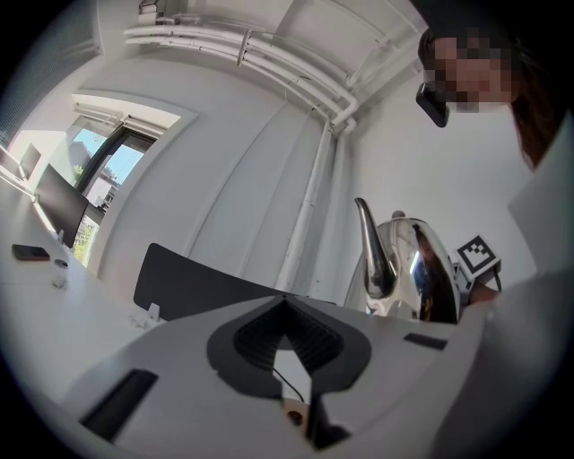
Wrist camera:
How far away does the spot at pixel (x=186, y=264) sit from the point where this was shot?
That's 0.383m.

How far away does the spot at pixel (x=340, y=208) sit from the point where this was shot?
That's 1.146m.

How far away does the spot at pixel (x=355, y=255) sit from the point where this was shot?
That's 0.930m.

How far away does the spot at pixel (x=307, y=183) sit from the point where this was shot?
That's 1.020m.

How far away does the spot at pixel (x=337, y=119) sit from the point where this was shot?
That's 1.192m.

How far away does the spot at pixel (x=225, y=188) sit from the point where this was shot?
That's 0.743m.

